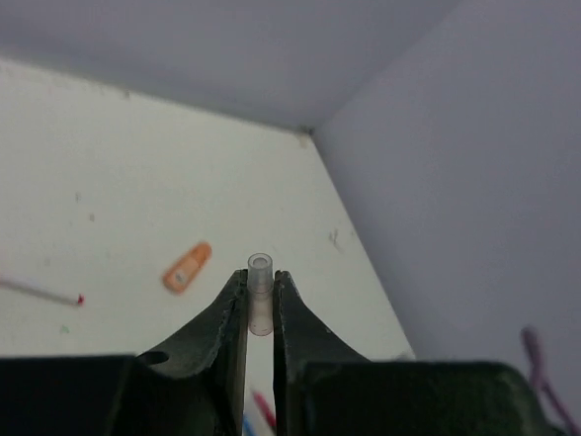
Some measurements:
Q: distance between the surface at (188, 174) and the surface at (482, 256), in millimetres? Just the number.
540
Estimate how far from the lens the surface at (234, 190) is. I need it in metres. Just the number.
0.606
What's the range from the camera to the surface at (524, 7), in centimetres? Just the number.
66.0
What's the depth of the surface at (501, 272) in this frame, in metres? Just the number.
0.685
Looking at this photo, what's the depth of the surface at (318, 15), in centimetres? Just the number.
61.0
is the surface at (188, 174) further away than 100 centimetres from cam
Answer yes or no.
no
